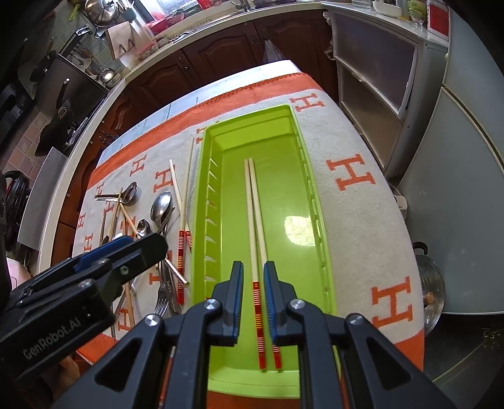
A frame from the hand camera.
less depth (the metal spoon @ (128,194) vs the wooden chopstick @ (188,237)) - the wooden chopstick
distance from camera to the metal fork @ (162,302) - 0.207 metres
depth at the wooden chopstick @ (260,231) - 0.197 metres
